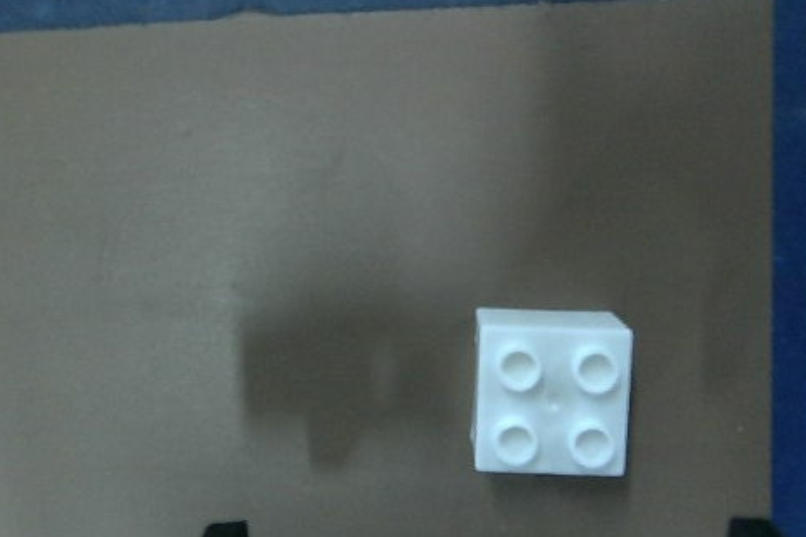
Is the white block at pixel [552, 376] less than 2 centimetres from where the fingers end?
No
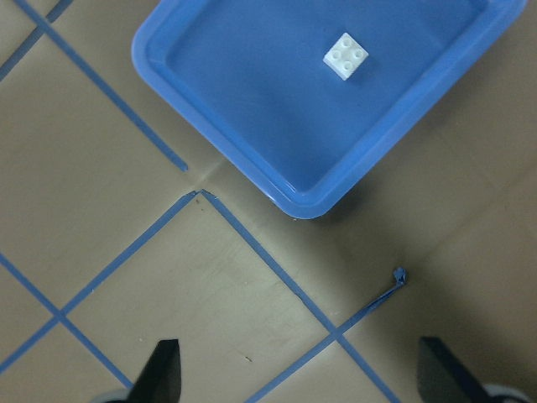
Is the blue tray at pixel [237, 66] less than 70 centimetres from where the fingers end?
Yes
